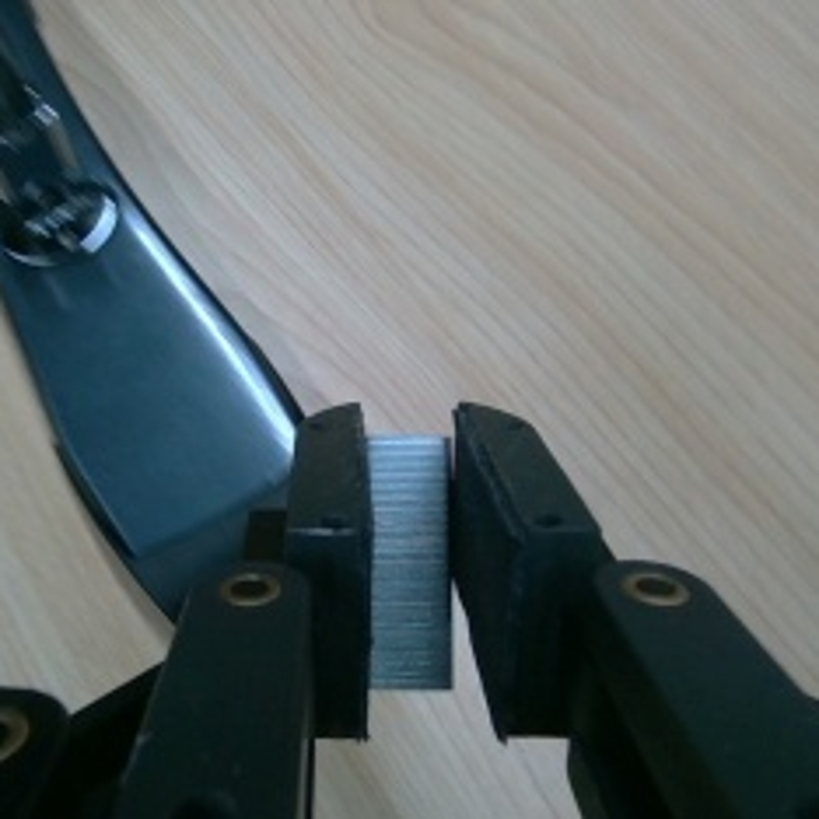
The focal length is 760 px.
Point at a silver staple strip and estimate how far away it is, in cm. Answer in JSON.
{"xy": [404, 456], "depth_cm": 10.7}
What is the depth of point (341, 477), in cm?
8.8
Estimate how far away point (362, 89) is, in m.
0.223
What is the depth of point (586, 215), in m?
0.208
